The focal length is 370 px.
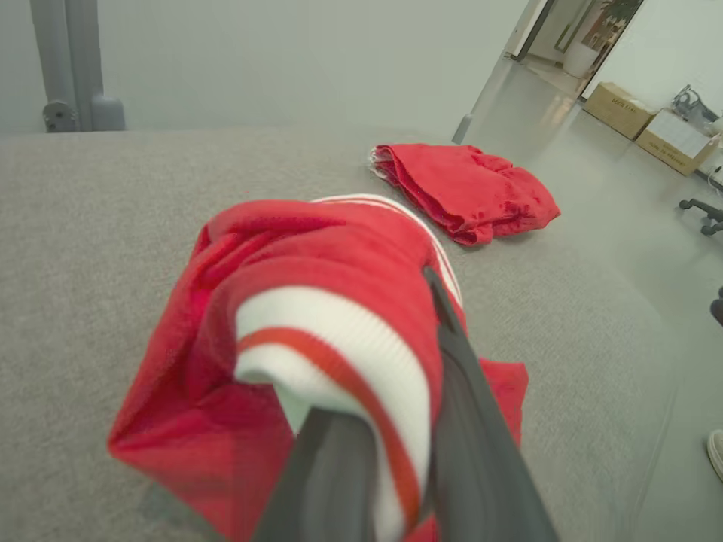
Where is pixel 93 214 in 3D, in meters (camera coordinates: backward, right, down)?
(-0.217, -0.152, -0.032)

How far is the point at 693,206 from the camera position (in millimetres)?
1990

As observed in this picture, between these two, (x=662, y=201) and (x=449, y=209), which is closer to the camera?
(x=449, y=209)

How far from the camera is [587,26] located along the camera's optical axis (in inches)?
120.46

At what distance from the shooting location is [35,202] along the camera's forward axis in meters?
0.204

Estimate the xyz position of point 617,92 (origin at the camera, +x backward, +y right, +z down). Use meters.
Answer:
(-2.494, 1.903, -1.327)

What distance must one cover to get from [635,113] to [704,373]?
234.4 cm

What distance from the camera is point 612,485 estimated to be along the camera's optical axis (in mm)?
233

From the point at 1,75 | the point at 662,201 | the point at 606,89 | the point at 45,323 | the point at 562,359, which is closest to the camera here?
the point at 45,323

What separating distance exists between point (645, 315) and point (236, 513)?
44.4 cm

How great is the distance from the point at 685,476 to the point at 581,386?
27.21 inches

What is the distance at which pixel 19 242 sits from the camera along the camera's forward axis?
18.6 centimetres

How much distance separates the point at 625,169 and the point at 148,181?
8.354ft

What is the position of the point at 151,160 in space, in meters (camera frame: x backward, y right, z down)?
(-0.271, -0.150, -0.079)

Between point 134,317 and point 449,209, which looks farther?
point 449,209

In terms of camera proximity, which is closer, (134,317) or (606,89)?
(134,317)

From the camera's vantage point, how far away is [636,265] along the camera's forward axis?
4.054 ft

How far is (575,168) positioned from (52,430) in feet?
6.756

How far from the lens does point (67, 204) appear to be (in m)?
0.213

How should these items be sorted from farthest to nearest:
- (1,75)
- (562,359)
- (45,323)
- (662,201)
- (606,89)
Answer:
(606,89)
(662,201)
(1,75)
(562,359)
(45,323)

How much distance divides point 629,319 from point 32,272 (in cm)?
47.9

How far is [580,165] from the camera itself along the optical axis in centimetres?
178.5

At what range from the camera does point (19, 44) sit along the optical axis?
1.222ft
